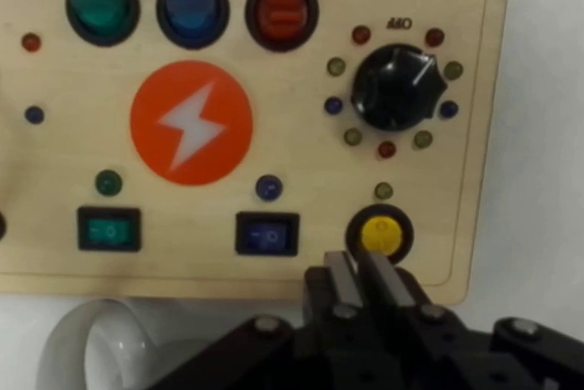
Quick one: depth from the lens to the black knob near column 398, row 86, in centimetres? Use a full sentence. From where the picture was taken, the black knob near column 398, row 86 is about 15.5 cm away.
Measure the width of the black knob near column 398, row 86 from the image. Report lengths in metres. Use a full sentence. Measured across, the black knob near column 398, row 86 comes to 0.026 m.
